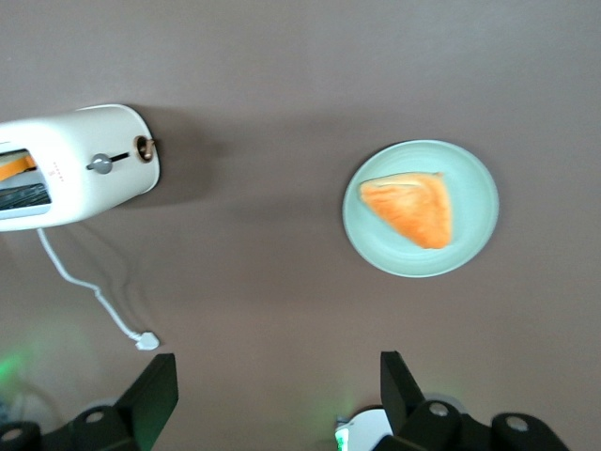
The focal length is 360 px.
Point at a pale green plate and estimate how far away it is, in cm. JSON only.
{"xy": [376, 254], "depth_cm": 53.5}
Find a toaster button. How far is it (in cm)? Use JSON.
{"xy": [99, 163], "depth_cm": 41.4}
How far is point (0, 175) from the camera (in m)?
0.405
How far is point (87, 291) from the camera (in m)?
0.694
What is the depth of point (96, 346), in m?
0.750
